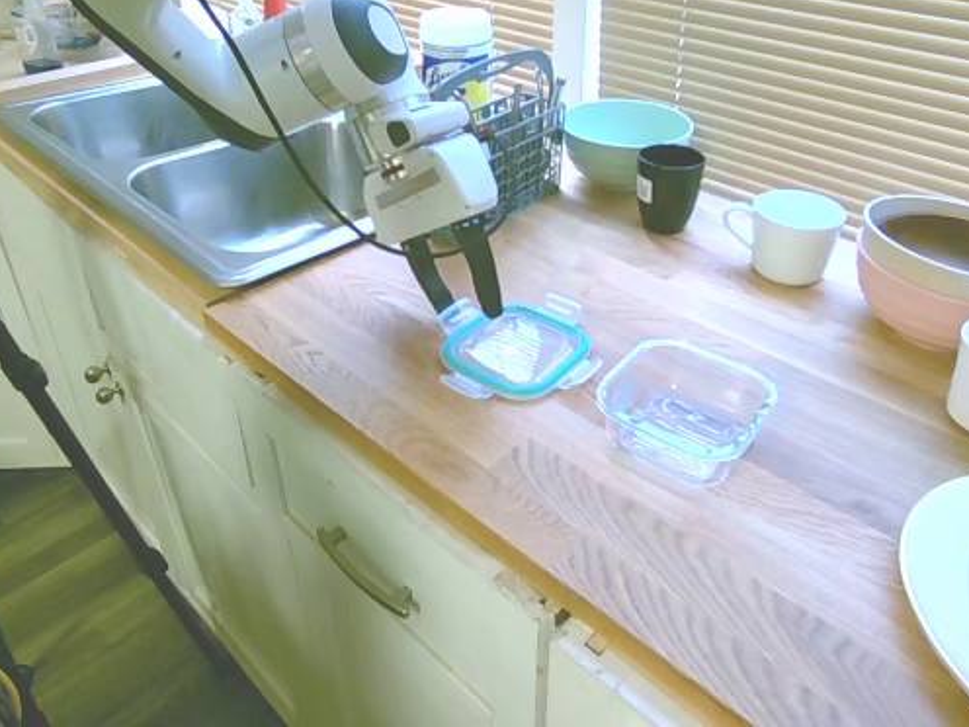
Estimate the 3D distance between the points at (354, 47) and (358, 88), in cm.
3.7
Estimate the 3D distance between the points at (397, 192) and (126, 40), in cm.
29.6
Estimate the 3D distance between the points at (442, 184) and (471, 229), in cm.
5.2
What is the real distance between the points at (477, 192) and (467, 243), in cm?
5.8
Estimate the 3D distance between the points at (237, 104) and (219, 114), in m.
0.018
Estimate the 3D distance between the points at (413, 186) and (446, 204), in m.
0.058
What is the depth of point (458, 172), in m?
0.677
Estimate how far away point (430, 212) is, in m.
0.734
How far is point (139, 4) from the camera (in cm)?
49.9
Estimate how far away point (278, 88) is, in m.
0.638
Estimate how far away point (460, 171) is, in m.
0.679
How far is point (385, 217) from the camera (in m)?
0.812
